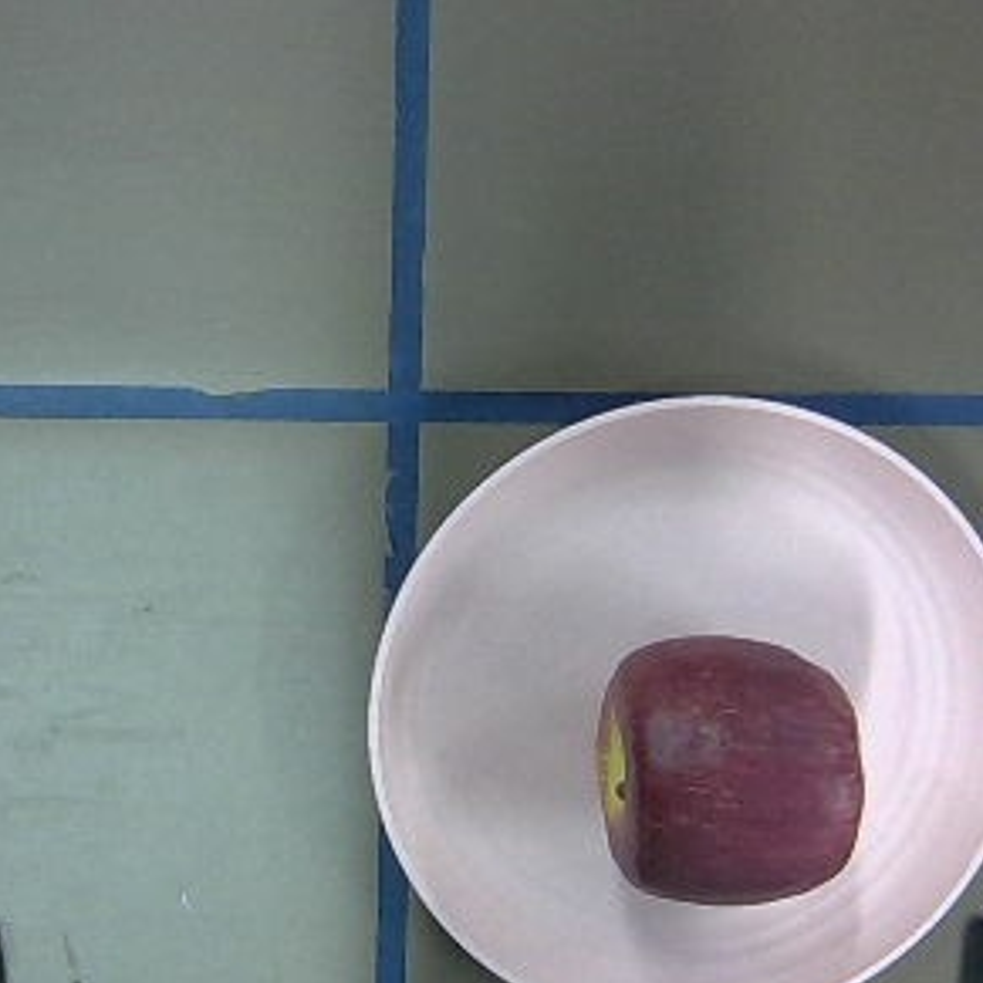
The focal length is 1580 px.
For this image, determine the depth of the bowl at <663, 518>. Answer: ~48.3 cm
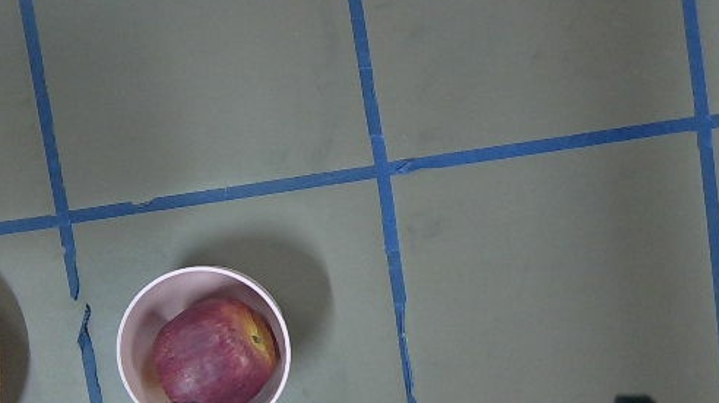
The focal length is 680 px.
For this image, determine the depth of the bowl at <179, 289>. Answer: ~50.9 cm
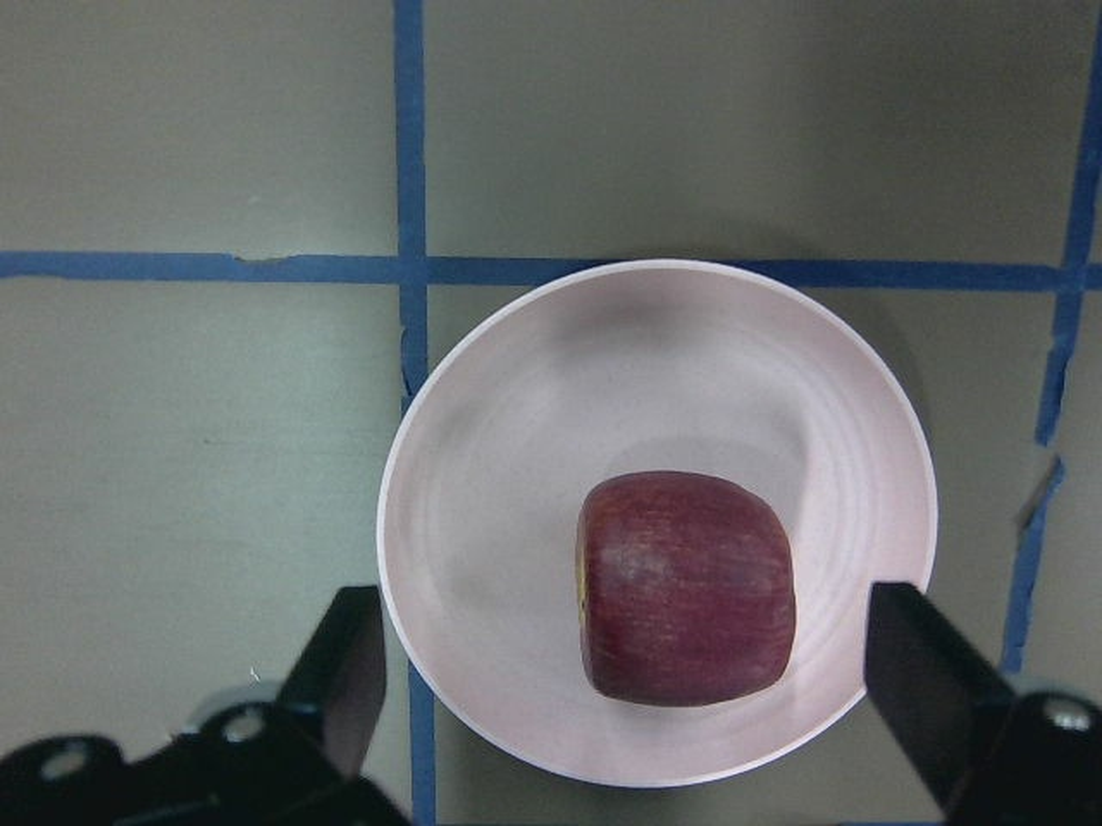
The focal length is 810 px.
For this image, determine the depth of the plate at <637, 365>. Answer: ~29.3 cm
